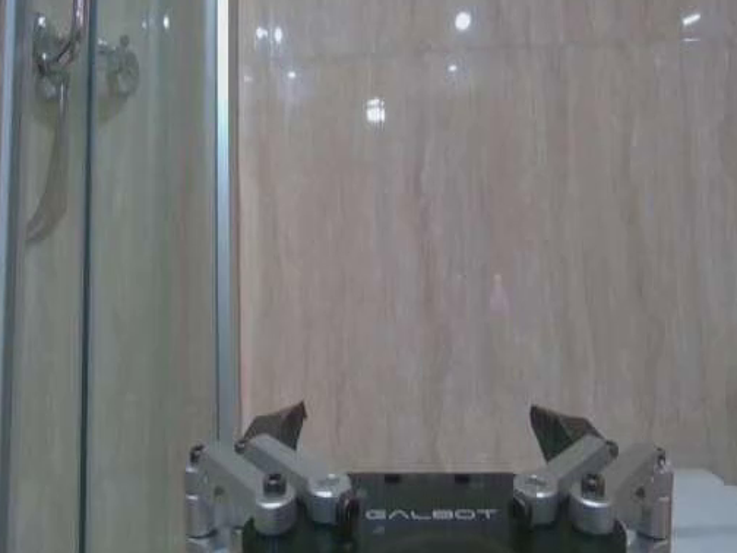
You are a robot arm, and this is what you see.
**Question:** For this image, is the camera closer to the point at (x=234, y=296) or not, when compared with the point at (x=151, y=338)?
**Answer:** no

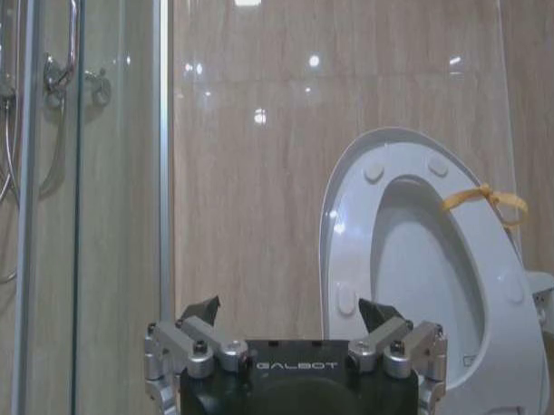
**Question:** For this image, is the camera closer to the point at (x=24, y=376) or not, when compared with the point at (x=307, y=107)?
**Answer:** yes

